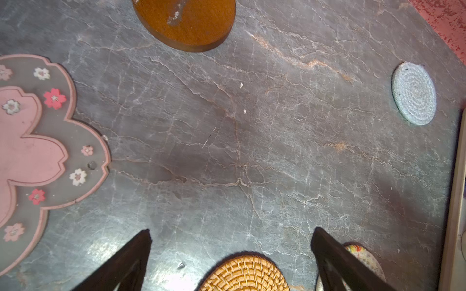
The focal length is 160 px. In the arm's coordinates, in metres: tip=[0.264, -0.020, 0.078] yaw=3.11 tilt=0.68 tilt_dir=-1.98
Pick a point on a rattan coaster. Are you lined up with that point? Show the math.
Rattan coaster: pixel (246, 273)
Spot straight below the gripper: (208, 211)
Error right in the image ≈ 0.039 m
Error up in the image ≈ -0.057 m
Image right, in the arm's axes = (cos(yaw), sin(yaw)) = (cos(3.11), sin(3.11)) = (-1.000, 0.032)
Image up, in the arm's axes = (-sin(yaw), cos(yaw)) = (-0.032, -1.000)
Move = error right × image right + error up × image up = 0.039 × (-1.000, 0.032) + (-0.057) × (-0.032, -1.000) = (-0.037, 0.058) m
Goal = tip + move = (0.264, -0.020) + (-0.037, 0.058) = (0.227, 0.038) m
Length of the move = √((-0.037)² + 0.058²) = 0.069 m
Lined up (within 0.02 m)? 0.069 ≥ 0.02, so no
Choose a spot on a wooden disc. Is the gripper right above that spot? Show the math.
Wooden disc: pixel (191, 25)
Spot straight below the gripper: (208, 211)
Error right in the image ≈ -0.023 m
Error up in the image ≈ 0.176 m
Image right, in the arm's axes = (cos(yaw), sin(yaw)) = (cos(3.11), sin(3.11)) = (-1.000, 0.032)
Image up, in the arm's axes = (-sin(yaw), cos(yaw)) = (-0.032, -1.000)
Move = error right × image right + error up × image up = -0.023 × (-1.000, 0.032) + 0.176 × (-0.032, -1.000) = (0.017, -0.177) m
Goal = tip + move = (0.264, -0.020) + (0.017, -0.177) = (0.281, -0.197) m
Length of the move = √(0.017² + (-0.177)²) = 0.178 m
Lined up (within 0.02 m)? 0.178 ≥ 0.02, so no
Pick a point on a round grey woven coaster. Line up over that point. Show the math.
Round grey woven coaster: pixel (413, 89)
Spot straight below the gripper: (208, 211)
Error right in the image ≈ 0.345 m
Error up in the image ≈ 0.165 m
Image right, in the arm's axes = (cos(yaw), sin(yaw)) = (cos(3.11), sin(3.11)) = (-1.000, 0.032)
Image up, in the arm's axes = (-sin(yaw), cos(yaw)) = (-0.032, -1.000)
Move = error right × image right + error up × image up = 0.345 × (-1.000, 0.032) + 0.165 × (-0.032, -1.000) = (-0.350, -0.154) m
Goal = tip + move = (0.264, -0.020) + (-0.350, -0.154) = (-0.086, -0.174) m
Length of the move = √((-0.350)² + (-0.154)²) = 0.382 m
Lined up before the move (within 0.02 m)? 0.382 ≥ 0.02, so no
